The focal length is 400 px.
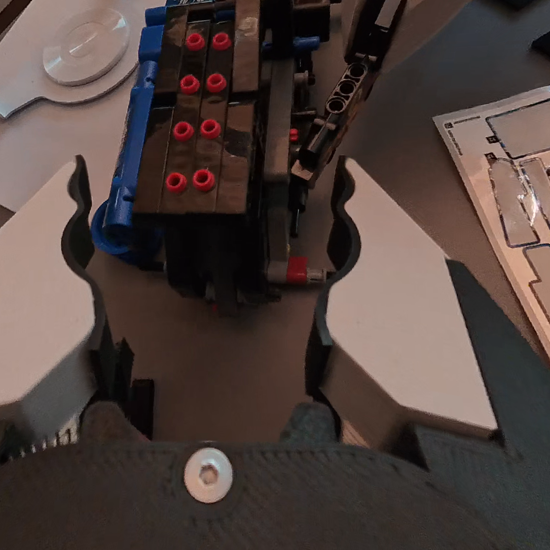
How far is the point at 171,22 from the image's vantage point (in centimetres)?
11.2

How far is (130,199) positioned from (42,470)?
7.3cm

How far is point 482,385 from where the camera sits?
7.4 centimetres

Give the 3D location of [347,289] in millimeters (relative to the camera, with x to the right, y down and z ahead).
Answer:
(14, 2, 85)

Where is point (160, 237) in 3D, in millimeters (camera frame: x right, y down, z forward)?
(-52, -18, 173)

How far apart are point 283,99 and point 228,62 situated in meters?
0.025

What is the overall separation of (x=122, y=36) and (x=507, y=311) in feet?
0.798

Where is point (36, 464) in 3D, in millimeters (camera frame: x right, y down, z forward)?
(-30, 23, 51)

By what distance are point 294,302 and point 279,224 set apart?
0.055 meters

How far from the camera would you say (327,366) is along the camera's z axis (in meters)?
0.076

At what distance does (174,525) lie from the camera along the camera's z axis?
0.050 m

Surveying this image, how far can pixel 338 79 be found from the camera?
202 millimetres

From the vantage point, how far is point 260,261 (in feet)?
0.425

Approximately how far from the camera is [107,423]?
0.059 m

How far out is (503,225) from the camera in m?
0.178

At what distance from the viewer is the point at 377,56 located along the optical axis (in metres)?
0.141
